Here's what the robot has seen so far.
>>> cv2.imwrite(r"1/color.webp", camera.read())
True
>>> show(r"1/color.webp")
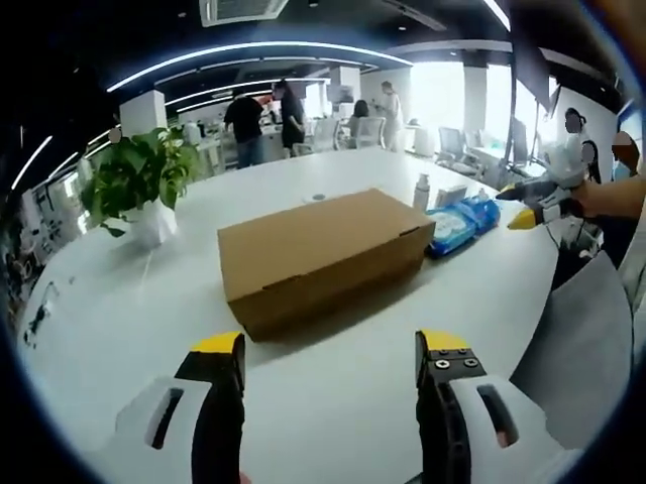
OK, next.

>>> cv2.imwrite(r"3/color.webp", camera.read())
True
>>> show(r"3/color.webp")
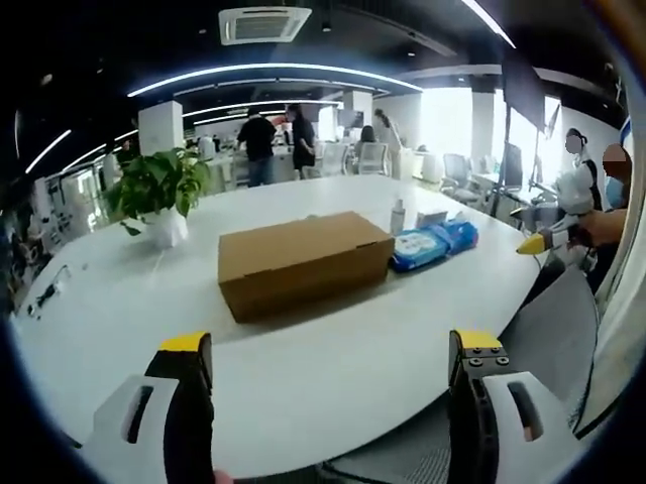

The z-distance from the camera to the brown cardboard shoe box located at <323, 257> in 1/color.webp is 0.236 metres.
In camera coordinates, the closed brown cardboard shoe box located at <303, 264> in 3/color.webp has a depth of 0.306 metres.
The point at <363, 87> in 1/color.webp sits 5.197 metres from the camera.
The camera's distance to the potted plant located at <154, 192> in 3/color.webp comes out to 0.407 metres.
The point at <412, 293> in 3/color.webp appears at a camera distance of 0.367 metres.
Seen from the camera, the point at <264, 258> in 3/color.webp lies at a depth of 0.313 metres.
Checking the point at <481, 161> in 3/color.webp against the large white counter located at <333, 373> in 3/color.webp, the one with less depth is the large white counter located at <333, 373> in 3/color.webp.
